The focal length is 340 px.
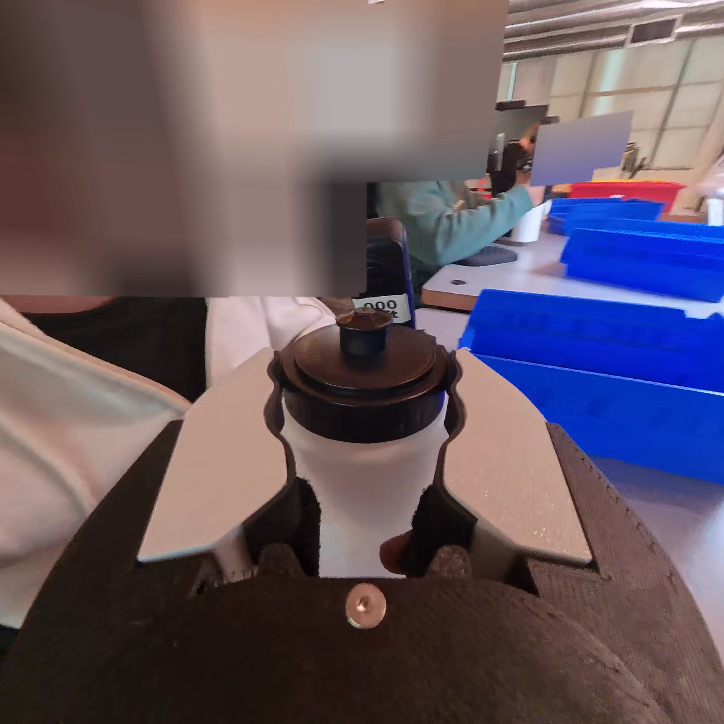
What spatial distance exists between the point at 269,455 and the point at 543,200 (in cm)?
112.5

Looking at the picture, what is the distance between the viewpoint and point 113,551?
2.34 inches

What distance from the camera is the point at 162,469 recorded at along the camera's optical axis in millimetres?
75

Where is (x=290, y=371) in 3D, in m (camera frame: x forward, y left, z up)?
(0.123, 0.026, -0.004)

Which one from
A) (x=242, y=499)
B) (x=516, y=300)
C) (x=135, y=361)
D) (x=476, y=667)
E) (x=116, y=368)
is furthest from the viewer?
(x=516, y=300)

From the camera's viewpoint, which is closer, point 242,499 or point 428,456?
point 242,499

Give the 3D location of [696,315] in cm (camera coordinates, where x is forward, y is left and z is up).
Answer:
(56.5, -56.2, 7.6)

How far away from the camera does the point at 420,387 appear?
4.49 inches

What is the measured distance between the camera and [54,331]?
236 millimetres

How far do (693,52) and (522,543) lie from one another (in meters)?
7.867

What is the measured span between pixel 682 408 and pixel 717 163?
1.070 meters

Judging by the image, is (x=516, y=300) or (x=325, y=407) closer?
(x=325, y=407)

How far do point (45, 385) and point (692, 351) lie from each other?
0.658 m

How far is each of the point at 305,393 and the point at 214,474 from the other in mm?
44

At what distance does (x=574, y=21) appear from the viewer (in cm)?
472.3

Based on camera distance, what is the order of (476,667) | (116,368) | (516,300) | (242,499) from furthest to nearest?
(516,300) > (116,368) > (242,499) > (476,667)

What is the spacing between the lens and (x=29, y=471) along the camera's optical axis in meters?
0.207

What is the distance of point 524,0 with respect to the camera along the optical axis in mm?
4592

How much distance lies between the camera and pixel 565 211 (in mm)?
1176

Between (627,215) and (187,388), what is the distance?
1400 millimetres

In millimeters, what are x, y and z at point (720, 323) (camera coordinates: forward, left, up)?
(398, -425, 44)

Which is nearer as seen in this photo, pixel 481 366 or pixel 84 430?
pixel 481 366

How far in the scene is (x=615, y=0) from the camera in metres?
4.388
